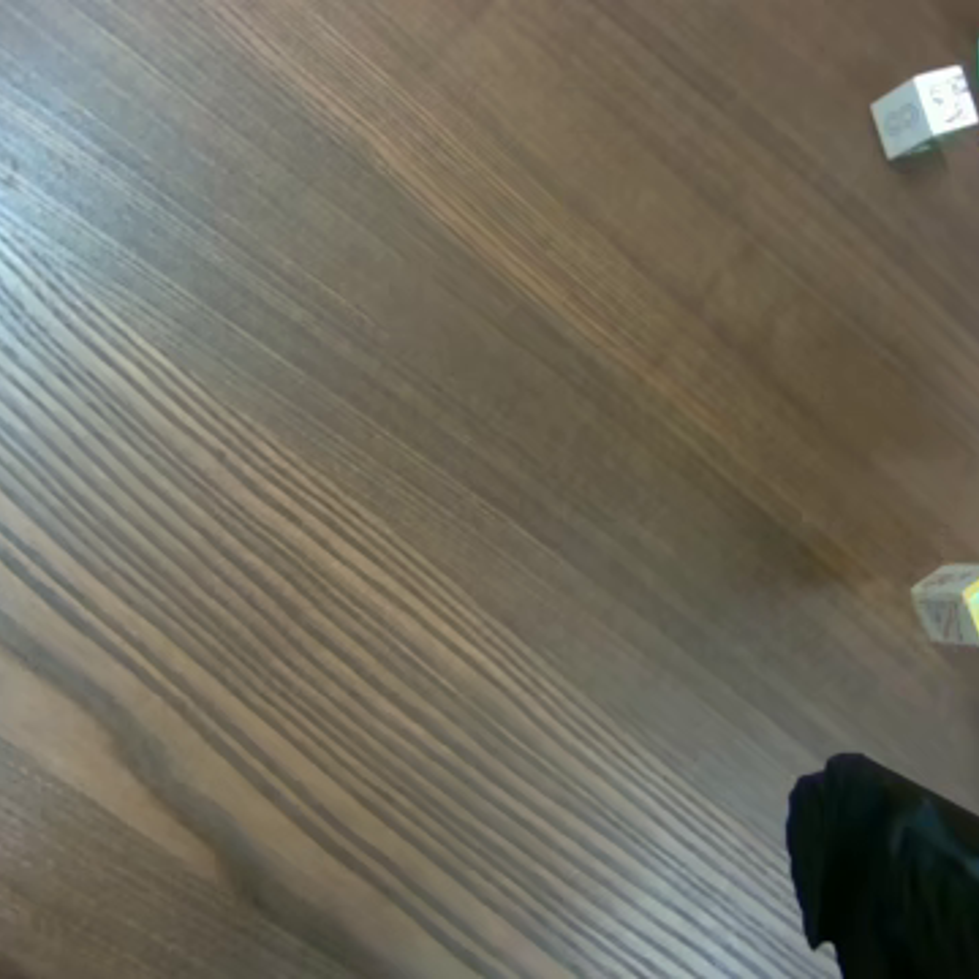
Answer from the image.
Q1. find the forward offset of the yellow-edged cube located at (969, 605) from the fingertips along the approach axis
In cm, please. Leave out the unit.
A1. 26.5

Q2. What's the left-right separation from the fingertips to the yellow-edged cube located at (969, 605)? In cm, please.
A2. 26.3 to the right

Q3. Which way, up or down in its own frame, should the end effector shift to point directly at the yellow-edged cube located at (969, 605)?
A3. down

